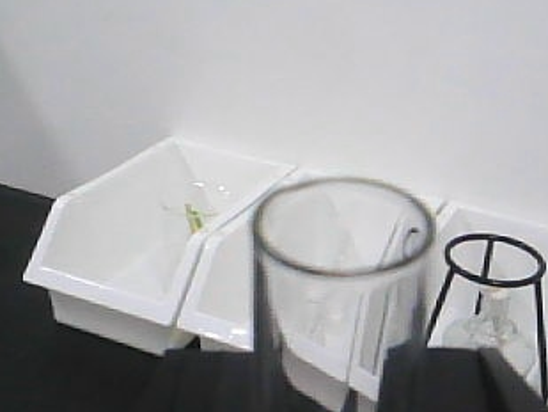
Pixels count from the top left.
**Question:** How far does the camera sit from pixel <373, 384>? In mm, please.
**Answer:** Approximately 96 millimetres.

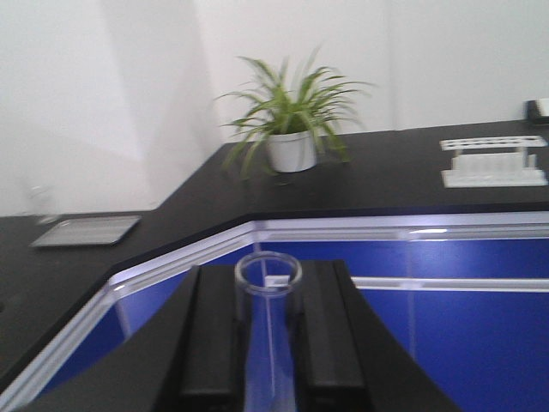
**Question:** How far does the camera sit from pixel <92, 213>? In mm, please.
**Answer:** Approximately 1252 millimetres.

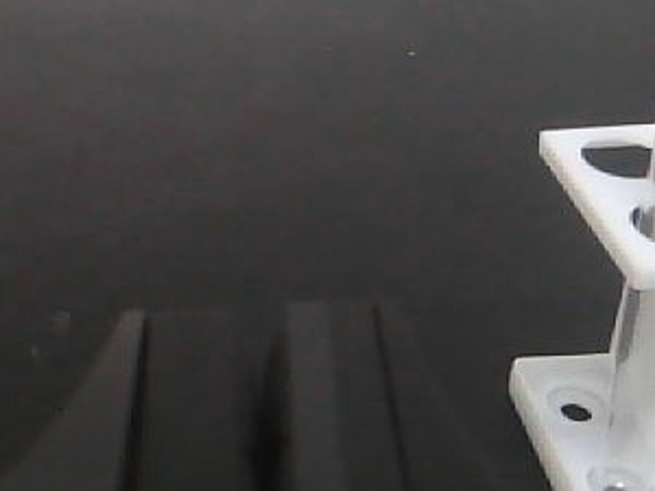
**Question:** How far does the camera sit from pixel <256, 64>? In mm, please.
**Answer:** Approximately 587 millimetres.

